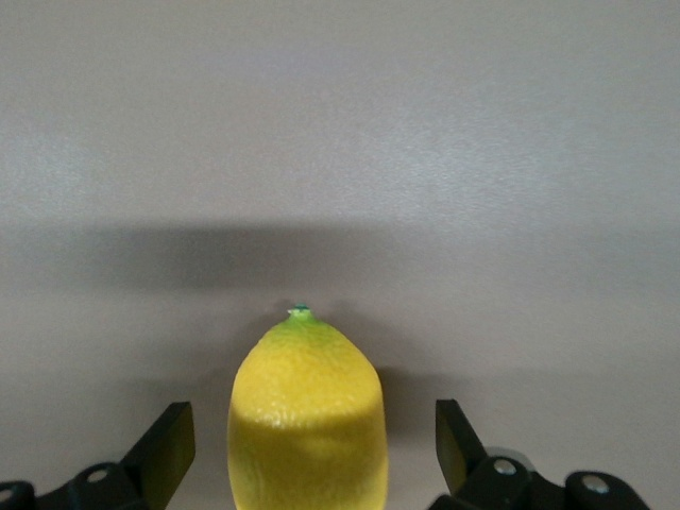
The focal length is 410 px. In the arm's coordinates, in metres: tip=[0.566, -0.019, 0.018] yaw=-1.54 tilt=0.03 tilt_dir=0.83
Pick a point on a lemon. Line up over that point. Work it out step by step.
Lemon: pixel (305, 427)
Spot straight below the gripper: (315, 406)
Error right in the picture ≈ 0.000 m
Error up in the picture ≈ 0.010 m, ignoring height (the point only appears below the landing spot because of the viewpoint)
Picture right, in the arm's axes = (cos(yaw), sin(yaw)) = (cos(-1.54), sin(-1.54)) = (0.031, -1.000)
Picture up, in the arm's axes = (-sin(yaw), cos(yaw)) = (1.000, 0.031)
Move = error right × picture right + error up × picture up = 0.000 × (0.031, -1.000) + 0.010 × (1.000, 0.031) = (0.010, 0.000) m
New position = tip + move = (0.566, -0.019) + (0.010, 0.000) = (0.576, -0.019) m
Length of the move = √(0.010² + 0.000²) = 0.010 m
Already lined up (within 0.02 m)? 0.010 < 0.02, so yes
